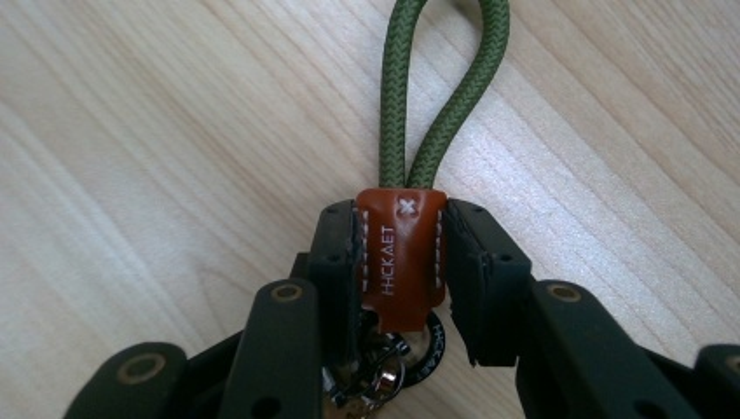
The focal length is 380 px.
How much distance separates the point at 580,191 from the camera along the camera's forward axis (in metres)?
0.111

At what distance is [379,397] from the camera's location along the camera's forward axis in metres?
0.090

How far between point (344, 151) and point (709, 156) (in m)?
0.107

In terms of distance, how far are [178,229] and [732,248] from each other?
16.5cm

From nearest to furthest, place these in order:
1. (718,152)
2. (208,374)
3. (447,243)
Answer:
(208,374)
(447,243)
(718,152)

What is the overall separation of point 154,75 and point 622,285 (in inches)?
6.10

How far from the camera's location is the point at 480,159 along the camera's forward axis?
0.113 m

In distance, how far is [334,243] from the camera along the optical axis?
7.6 centimetres

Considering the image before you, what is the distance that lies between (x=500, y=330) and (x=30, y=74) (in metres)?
0.154

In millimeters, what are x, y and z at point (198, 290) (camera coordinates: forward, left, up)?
(117, 53, -25)

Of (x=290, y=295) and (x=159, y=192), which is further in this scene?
(x=159, y=192)

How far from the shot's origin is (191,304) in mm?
117

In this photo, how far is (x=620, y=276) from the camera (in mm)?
111

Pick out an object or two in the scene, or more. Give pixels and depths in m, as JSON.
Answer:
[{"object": "keychain", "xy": [400, 254], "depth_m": 0.087}]

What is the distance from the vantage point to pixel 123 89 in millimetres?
117

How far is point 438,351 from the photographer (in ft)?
0.364

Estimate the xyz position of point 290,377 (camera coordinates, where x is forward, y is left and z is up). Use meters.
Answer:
(0.051, 0.011, -0.023)
